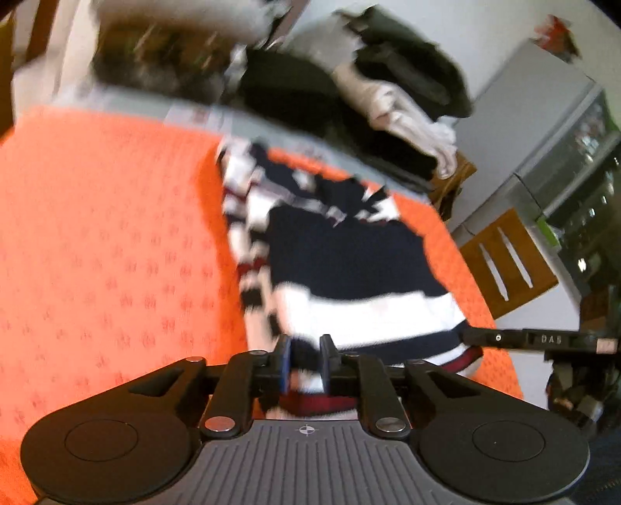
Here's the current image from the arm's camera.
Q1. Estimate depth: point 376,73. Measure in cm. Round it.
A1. Around 49 cm.

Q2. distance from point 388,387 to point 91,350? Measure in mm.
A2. Around 168 mm.

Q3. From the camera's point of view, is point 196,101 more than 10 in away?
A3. Yes.

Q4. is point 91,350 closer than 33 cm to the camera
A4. Yes.

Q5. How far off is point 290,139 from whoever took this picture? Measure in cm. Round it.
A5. Around 46 cm.

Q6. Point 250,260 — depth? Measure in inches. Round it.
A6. Around 9 in.

